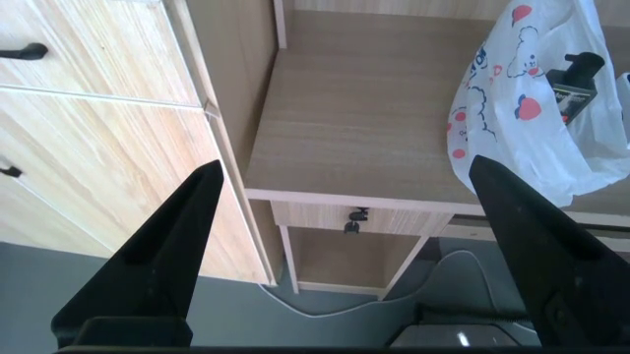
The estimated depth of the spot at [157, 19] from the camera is 0.302 m.
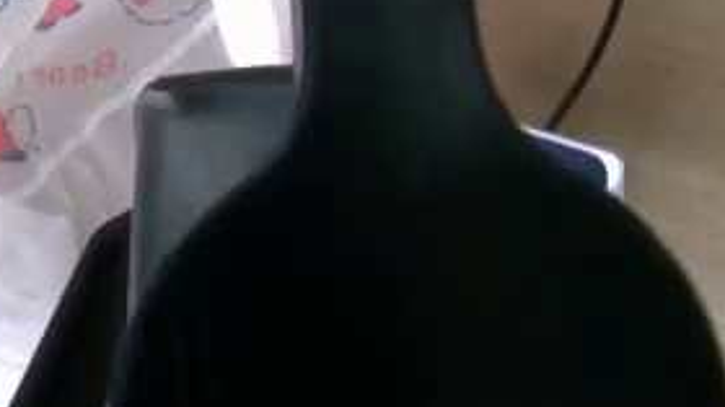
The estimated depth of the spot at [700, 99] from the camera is 0.424 m.
